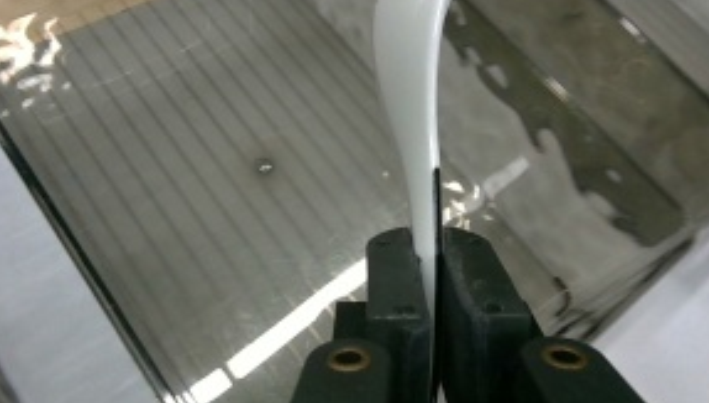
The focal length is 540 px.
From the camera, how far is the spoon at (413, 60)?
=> 9.4 cm
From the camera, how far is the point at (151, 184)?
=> 22.7 cm
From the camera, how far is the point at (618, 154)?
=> 17.2 cm
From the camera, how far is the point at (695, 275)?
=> 24.2 cm
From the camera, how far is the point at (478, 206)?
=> 24.1 cm
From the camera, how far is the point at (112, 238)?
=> 21.4 cm
